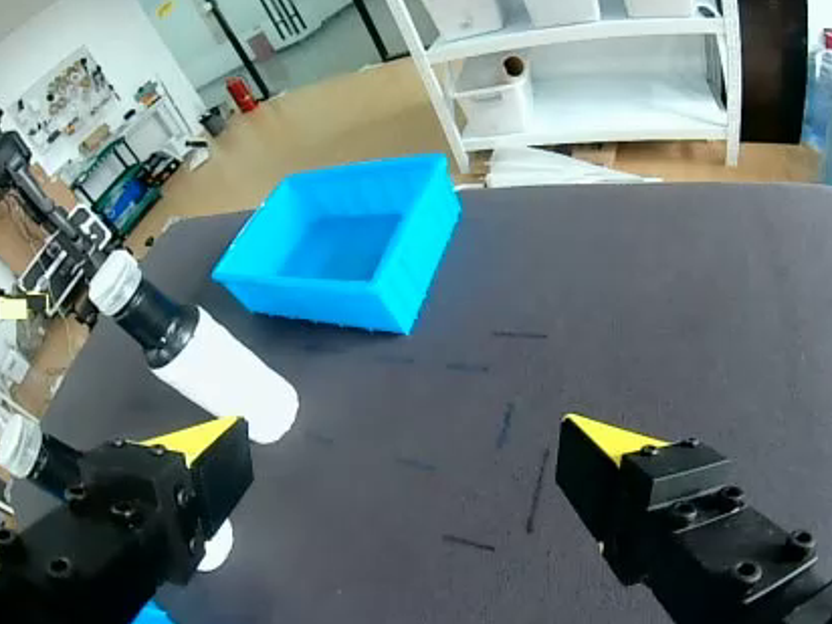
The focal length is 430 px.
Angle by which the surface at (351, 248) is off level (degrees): 1°
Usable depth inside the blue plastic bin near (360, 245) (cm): 6.6 cm
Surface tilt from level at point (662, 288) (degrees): 0°
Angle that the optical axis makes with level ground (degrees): 47°
